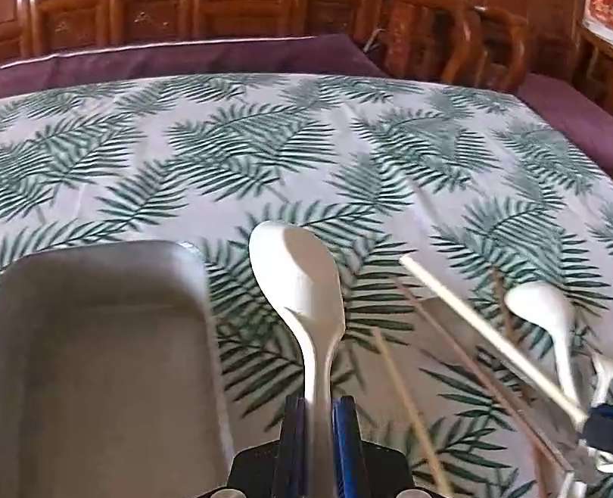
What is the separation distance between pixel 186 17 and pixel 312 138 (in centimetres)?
83.2

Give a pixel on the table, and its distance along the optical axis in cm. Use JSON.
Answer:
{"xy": [185, 159], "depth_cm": 42.5}

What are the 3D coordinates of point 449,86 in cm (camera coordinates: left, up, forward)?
(-22.5, 26.4, 69.1)

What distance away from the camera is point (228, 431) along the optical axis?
21.6 cm

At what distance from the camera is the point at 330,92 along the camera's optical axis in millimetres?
594

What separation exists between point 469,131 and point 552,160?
120mm

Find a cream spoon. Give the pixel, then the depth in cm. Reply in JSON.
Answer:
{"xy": [314, 356], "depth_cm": 12.5}

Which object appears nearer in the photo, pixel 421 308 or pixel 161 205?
pixel 421 308

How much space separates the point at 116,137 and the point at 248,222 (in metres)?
0.203

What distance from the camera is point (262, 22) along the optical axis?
113.3cm

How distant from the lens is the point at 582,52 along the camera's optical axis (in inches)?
51.35

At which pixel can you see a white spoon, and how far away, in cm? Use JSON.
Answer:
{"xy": [545, 318], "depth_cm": 29.3}

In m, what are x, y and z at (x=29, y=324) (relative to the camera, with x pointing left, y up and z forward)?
(0.161, -0.040, 0.233)

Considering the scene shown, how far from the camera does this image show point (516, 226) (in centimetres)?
41.2

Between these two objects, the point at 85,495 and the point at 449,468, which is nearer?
the point at 85,495

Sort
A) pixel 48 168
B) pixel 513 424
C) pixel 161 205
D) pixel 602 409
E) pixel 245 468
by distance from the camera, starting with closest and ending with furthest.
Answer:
pixel 245 468 → pixel 602 409 → pixel 513 424 → pixel 161 205 → pixel 48 168

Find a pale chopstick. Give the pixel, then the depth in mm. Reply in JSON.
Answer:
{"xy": [488, 333], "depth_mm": 288}

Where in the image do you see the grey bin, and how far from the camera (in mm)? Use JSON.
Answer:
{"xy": [94, 386], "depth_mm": 234}

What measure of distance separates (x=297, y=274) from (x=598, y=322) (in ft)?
1.018

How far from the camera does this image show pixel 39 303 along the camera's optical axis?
0.242 m

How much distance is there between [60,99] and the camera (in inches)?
20.34

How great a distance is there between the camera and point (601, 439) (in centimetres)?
17.1
